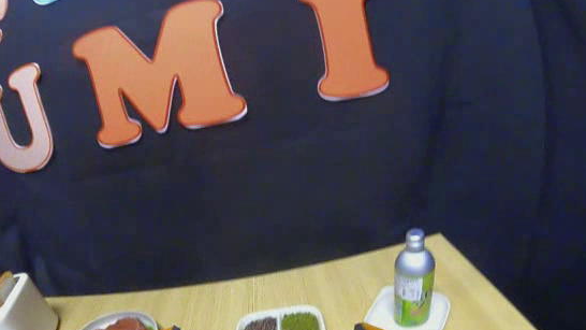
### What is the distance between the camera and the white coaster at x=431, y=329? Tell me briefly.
48.9 cm.

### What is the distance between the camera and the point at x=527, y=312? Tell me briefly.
84.3 cm.

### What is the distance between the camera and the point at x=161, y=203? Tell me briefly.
79.9 cm.

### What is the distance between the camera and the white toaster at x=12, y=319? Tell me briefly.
44.7 cm.

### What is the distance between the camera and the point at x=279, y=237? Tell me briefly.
82.8 cm.

